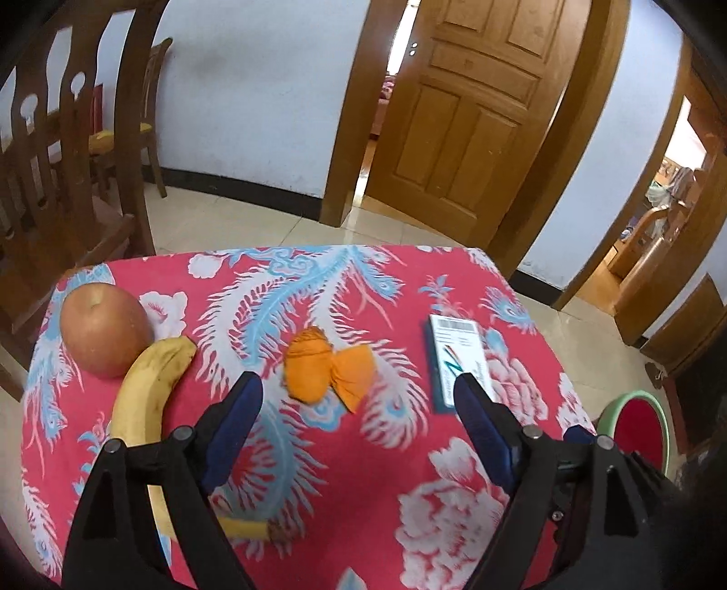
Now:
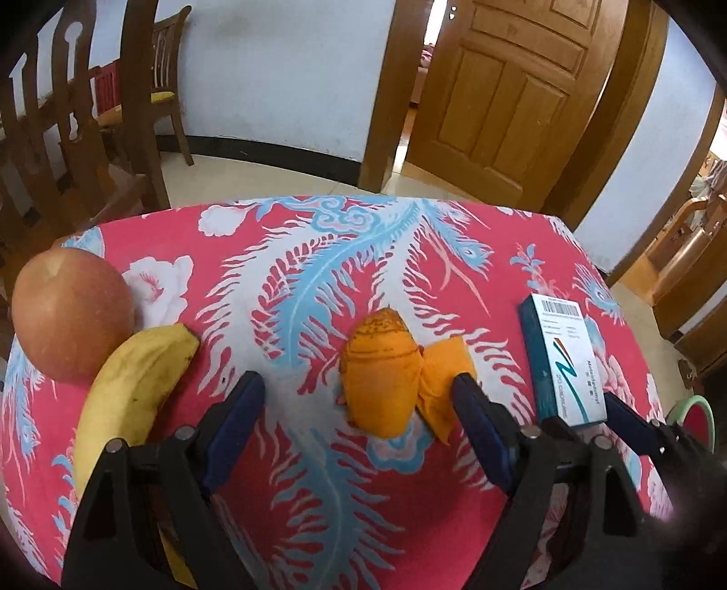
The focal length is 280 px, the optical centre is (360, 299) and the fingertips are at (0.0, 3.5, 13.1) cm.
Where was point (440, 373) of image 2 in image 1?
[349, 367]
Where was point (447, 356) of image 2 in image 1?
[356, 357]
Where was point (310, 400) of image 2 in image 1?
[265, 383]
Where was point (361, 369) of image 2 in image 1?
[292, 362]
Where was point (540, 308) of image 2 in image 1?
[436, 325]
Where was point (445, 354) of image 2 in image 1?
[354, 356]
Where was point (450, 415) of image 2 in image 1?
[357, 394]
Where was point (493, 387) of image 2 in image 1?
[391, 378]
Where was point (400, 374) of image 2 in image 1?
[317, 364]
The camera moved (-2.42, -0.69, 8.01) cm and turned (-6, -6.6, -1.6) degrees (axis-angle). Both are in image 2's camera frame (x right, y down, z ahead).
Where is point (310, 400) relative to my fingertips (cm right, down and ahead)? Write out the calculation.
Match in image 1: (265, 383)
Lens distortion: small
With the camera's turn undone = (265, 383) rotated by (6, 6.6, 1.6) degrees = (300, 348)
Disparity in y = 348 − 400 = -52 px
Pixels from centre = 348 − 299 = 49 px
Depth = (focal length × move down − pixels from centre × move ahead) / disparity = (280 × (-0.69) − 49 × 8.01) / (-52) = (-193.2 − 392.49) / (-52) = -585.69 / (-52) = 11.3 cm
Right of the camera ≈ -2.1 cm
Down from the camera ≈ 4.3 cm
Offset = (right, down, depth) − fingertips = (-2.1, 4.3, 11.3) − (0.0, 3.5, 13.1) = (-2.1, 0.8, -1.8) cm
Would the fingertips close on that exact spot? maybe
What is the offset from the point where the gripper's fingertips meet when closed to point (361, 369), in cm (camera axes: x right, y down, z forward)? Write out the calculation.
Match in image 1: (292, 362)
Lens distortion: small
With the camera's turn undone = (292, 362) rotated by (6, 6.6, 1.6) degrees = (325, 329)
Disparity in y = 329 − 369 = -40 px
Pixels from centre = 329 − 299 = 30 px
Depth = (focal length × move down − pixels from centre × move ahead) / disparity = (280 × (-0.69) − 30 × 8.01) / (-40) = (-193.2 − 240.3) / (-40) = -433.5 / (-40) = 10.8 cm
Right of the camera = (x − centre x) × depth / focal length = (361 − 360) × 10.8 / 280 = 0.0 cm
Down from the camera = (y − centre y) × depth / focal length = (369 − 299) × 10.8 / 280 = 2.7 cm
Offset = (right, down, depth) − fingertips = (0.0, 2.7, 10.8) − (0.0, 3.5, 13.1) = (0.0, -0.8, -2.3) cm
Would the fingertips close on that exact spot? maybe
